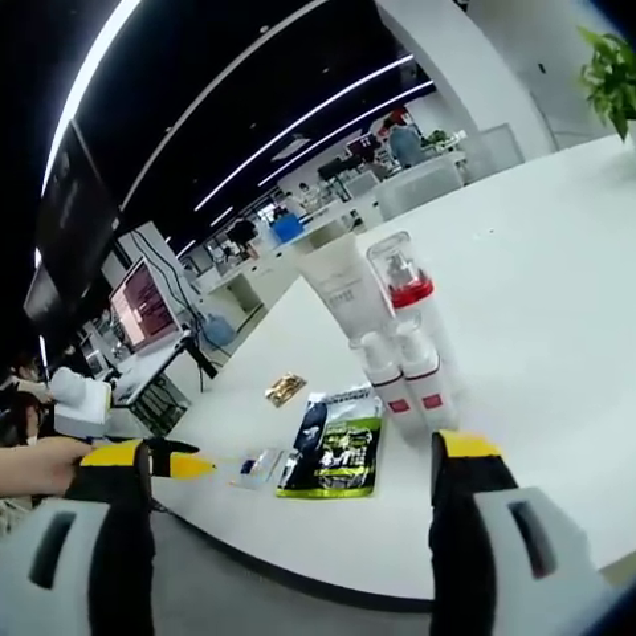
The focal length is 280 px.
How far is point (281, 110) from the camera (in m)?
3.224
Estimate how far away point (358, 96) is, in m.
3.676
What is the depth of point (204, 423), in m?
0.515
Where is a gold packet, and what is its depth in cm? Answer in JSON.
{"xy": [281, 391], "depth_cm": 45.4}
